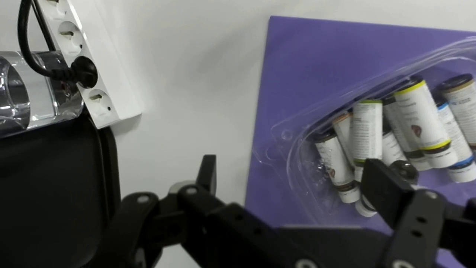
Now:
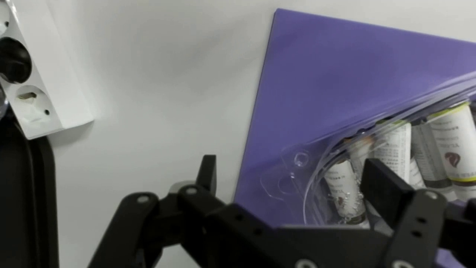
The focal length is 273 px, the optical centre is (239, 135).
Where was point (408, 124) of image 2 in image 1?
[378, 103]
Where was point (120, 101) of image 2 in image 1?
[159, 97]
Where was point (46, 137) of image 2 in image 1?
[109, 127]
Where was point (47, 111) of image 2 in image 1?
[109, 108]
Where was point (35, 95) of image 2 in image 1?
[100, 96]
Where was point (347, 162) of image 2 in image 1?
[334, 139]
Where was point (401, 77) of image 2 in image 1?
[379, 64]
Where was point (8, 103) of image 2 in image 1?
[83, 103]
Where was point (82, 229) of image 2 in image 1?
hidden
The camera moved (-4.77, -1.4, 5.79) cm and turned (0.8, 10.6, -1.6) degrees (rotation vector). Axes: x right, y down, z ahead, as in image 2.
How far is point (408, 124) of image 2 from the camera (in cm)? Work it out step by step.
Same point in image 1: (378, 103)
Lens distortion: small
With the camera's turn undone = (378, 103) rotated by (-0.8, -10.6, 1.6) degrees = (320, 112)
Parallax in x = 320 − 408 = -88 px
Pixels from centre = 320 − 239 = 81 px
Depth = (focal length × move right − pixels from centre × move ahead) / parallax = (273 × (-4.77) − 81 × 5.79) / (-88) = (-1302.21 − 468.99) / (-88) = -1771.2 / (-88) = 20.1 cm
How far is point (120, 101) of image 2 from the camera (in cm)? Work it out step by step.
Same point in image 1: (159, 97)
Lens distortion: small
With the camera's turn undone = (159, 97) rotated by (-0.8, -10.6, 1.6) degrees = (102, 95)
Parallax in x = 102 − 120 = -18 px
Pixels from centre = 102 − 239 = -137 px
Depth = (focal length × move right − pixels from centre × move ahead) / parallax = (273 × (-4.77) − (-137) × 5.79) / (-18) = (-1302.21 − (-793.23)) / (-18) = -508.98 / (-18) = 28.3 cm
